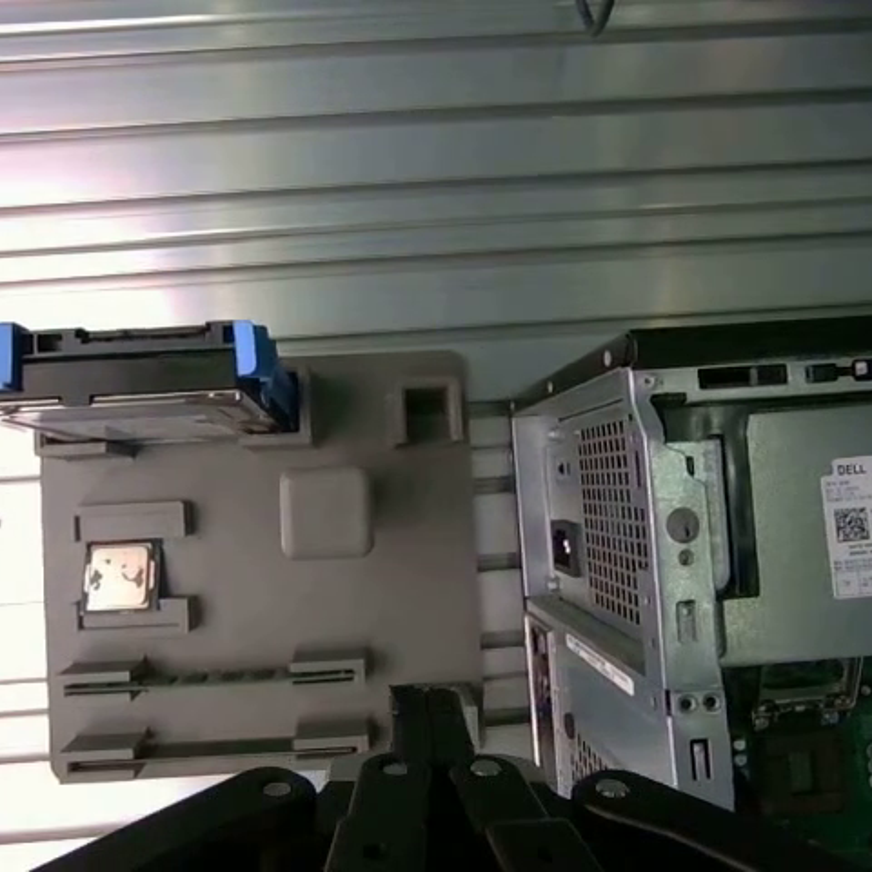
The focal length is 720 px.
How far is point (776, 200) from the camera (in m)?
0.386
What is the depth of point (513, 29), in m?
0.387
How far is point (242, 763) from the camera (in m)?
0.351
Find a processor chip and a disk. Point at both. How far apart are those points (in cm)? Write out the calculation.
Processor chip: pixel (126, 578), depth ≈ 35.0 cm
Disk: pixel (97, 382), depth ≈ 21.7 cm
Gap in the image plane ≈ 9.2 cm
Depth gap = 35.0 - 21.7 = 13.3 cm
Total distance = √(gap in the image plane² + depth gap²) = √(9.2² + 13.3²) = 16.2 cm
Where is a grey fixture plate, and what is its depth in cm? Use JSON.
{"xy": [344, 620], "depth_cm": 36.2}
